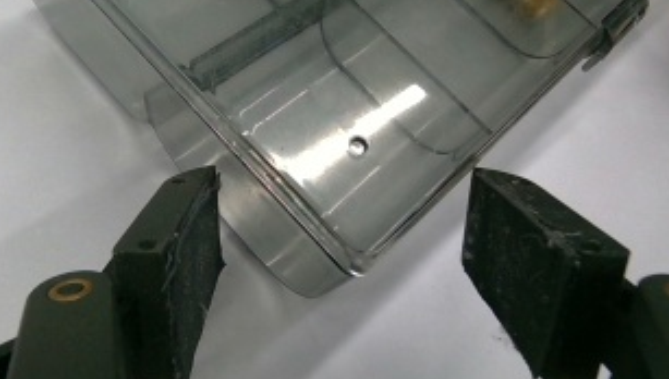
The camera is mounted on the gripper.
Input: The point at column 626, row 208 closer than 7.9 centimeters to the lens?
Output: nope
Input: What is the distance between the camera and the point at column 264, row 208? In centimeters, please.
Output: 8.9 centimeters
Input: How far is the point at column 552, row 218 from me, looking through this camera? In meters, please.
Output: 0.073 meters
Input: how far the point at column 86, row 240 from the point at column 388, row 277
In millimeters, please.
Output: 79 millimeters
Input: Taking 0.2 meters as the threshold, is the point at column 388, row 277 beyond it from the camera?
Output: nope
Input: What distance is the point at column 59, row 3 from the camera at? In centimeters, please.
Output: 10.8 centimeters
